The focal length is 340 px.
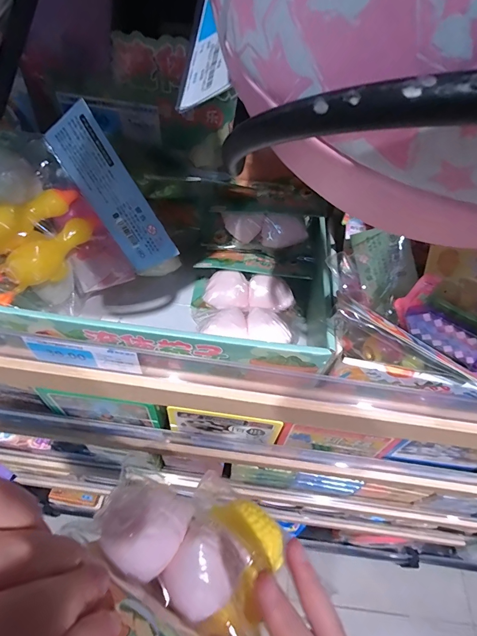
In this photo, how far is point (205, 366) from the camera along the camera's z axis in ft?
0.962

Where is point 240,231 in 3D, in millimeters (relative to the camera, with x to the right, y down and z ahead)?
(2, -90, 350)

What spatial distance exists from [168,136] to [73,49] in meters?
0.158

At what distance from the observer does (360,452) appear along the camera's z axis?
43.1cm

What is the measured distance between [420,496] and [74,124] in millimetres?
768

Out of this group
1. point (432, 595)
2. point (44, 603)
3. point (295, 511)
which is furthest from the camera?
point (432, 595)

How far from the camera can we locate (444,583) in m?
1.161

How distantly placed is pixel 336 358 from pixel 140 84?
0.297 metres

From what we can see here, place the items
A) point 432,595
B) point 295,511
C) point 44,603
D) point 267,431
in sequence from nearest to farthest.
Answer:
point 44,603
point 267,431
point 295,511
point 432,595

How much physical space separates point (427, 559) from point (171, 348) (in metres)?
1.340

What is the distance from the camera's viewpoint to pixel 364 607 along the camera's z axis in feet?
4.155

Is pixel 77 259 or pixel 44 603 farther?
pixel 77 259

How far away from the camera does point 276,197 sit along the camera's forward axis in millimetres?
347

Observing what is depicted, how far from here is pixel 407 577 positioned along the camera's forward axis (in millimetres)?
1238

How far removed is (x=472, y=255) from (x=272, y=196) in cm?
18.6

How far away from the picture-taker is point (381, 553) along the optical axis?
1.048 meters

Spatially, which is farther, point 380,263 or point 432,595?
point 432,595

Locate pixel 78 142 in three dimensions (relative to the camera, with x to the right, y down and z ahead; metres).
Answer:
(-0.125, -0.137, 0.264)

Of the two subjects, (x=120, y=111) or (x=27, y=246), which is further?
(x=120, y=111)

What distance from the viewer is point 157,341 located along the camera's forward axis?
26.6 centimetres

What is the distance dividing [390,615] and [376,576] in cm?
11.6

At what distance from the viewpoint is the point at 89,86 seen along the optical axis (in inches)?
12.42

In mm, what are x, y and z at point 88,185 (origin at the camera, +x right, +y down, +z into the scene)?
(-127, -112, 287)
